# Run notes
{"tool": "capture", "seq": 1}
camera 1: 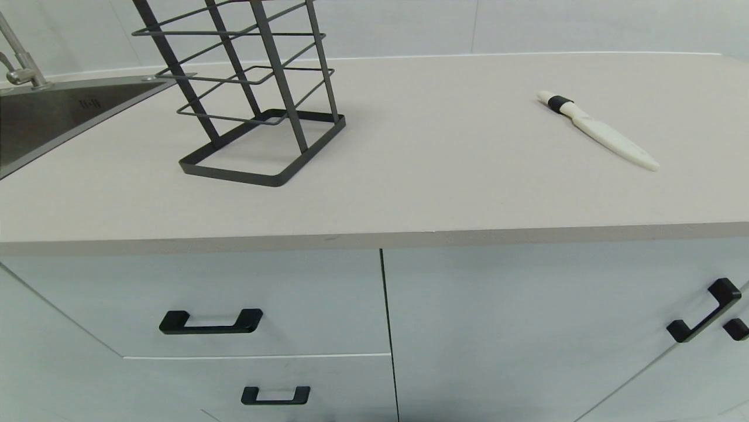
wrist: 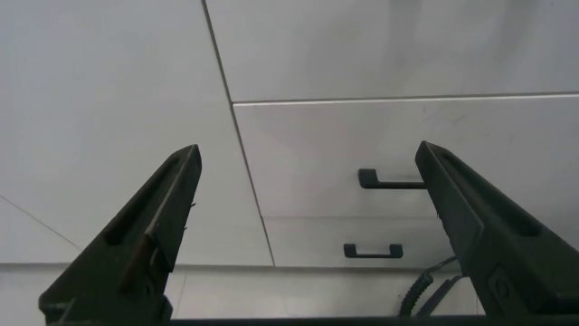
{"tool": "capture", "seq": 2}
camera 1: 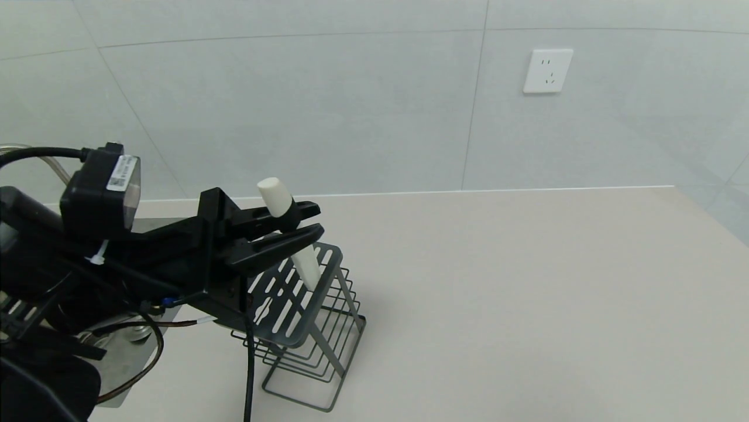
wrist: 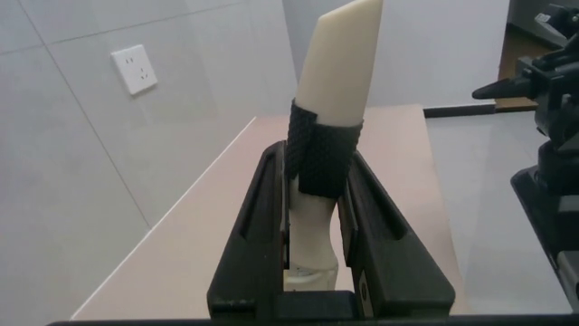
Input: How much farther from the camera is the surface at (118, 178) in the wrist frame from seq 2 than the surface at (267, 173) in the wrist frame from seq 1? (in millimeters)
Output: 222 millimeters
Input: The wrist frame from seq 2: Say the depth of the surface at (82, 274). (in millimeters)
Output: 505 millimeters
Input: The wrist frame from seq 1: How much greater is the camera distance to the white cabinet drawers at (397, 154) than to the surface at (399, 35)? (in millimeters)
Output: 91 millimeters
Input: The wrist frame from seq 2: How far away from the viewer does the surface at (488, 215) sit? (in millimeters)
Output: 1546 millimeters
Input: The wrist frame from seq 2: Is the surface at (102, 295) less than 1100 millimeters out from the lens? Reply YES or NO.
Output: YES
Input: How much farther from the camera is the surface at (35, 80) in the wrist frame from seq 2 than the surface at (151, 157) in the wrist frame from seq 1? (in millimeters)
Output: 98 millimeters
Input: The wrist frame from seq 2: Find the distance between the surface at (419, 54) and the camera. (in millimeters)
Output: 2254 millimeters
